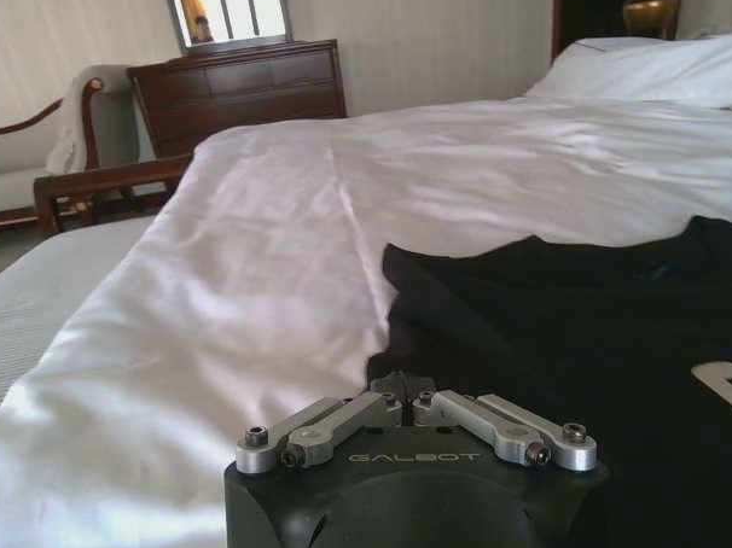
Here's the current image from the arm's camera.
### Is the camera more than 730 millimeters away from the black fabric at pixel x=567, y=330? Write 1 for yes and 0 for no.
0

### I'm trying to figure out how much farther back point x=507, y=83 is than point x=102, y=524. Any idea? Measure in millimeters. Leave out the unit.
3165

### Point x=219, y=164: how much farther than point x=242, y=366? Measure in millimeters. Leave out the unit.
703

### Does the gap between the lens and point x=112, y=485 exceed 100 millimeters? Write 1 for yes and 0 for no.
1

